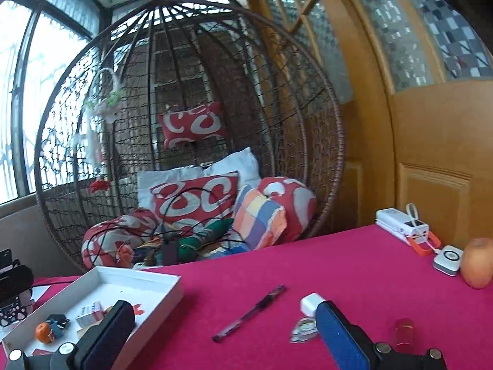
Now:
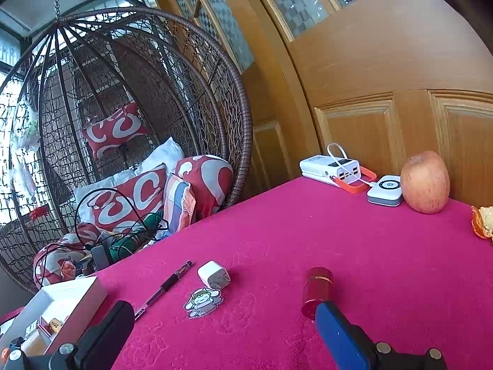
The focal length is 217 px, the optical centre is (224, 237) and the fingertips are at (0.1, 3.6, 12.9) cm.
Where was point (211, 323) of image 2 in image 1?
[315, 350]
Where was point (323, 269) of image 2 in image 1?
[409, 320]
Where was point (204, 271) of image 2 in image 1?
[310, 302]
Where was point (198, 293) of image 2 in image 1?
[304, 321]
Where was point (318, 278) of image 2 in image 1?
[408, 327]
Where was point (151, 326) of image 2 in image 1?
[249, 343]
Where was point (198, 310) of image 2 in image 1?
[302, 336]
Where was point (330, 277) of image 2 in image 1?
[413, 327]
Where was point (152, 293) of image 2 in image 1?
[247, 309]
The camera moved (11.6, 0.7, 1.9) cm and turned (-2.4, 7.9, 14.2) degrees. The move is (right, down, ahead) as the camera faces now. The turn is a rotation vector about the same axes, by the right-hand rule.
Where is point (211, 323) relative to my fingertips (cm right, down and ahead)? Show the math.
Same point in image 1: (315, 350)
Lens distortion: too large to triangulate
Depth by eye ≈ 21.2 cm
Right of the camera ≈ -1.4 cm
Down from the camera ≈ 8.8 cm
Offset = (right, down, depth) − fingertips = (-1.4, 8.8, 21.2) − (0.1, 3.6, 12.9) = (-1.5, 5.2, 8.3) cm
Is that point where the fingertips would close? no
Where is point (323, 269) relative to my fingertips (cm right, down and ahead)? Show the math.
Same point in image 1: (409, 320)
Lens distortion: too large to triangulate
Depth by eye ≈ 18.1 cm
Right of the camera ≈ 8.9 cm
Down from the camera ≈ 2.9 cm
Offset = (right, down, depth) − fingertips = (8.9, 2.9, 18.1) − (0.1, 3.6, 12.9) = (8.8, -0.7, 5.2) cm
Is that point where the fingertips would close? no
